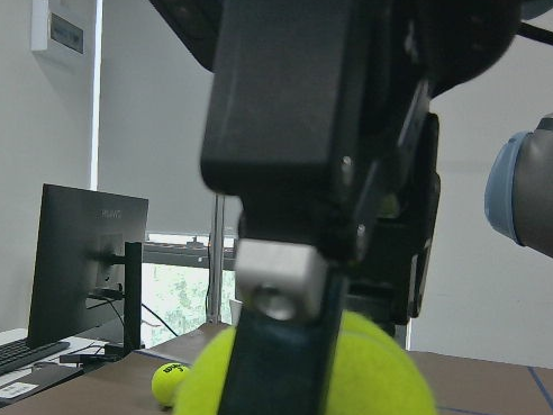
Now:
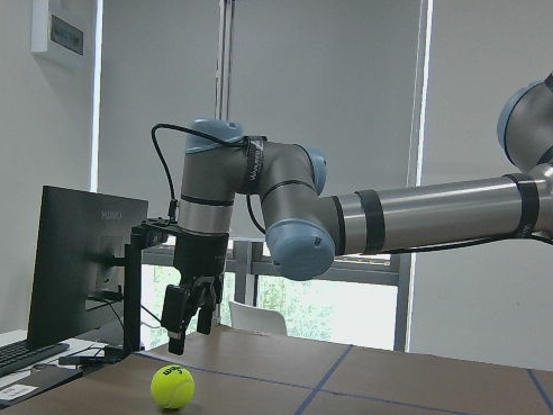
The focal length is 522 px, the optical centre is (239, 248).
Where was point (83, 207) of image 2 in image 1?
[83, 206]
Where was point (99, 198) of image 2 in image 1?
[99, 197]
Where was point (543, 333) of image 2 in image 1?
[544, 331]
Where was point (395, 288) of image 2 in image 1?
hidden
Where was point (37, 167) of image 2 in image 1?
[37, 165]
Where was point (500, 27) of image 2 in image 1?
hidden
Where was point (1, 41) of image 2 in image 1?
[1, 39]
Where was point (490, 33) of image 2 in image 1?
hidden
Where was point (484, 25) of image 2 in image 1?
hidden
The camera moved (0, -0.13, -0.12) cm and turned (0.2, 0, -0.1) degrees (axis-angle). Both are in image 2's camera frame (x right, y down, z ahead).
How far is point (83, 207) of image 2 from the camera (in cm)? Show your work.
Same point in image 1: (83, 206)
Lens distortion: small
With the camera's turn undone = (83, 206) rotated by (-0.2, 0, 0.1) degrees = (83, 208)
Disparity in y = 208 - 207 = 1 px, too small to triangulate
Depth by eye ≈ 109.1 cm
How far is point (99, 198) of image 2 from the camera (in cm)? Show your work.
Same point in image 1: (99, 197)
Lens distortion: small
With the camera's turn undone = (99, 197) rotated by (-0.2, 0, 0.1) degrees = (99, 199)
Disparity in y = 199 - 198 = 1 px, too small to triangulate
Depth by eye ≈ 115.6 cm
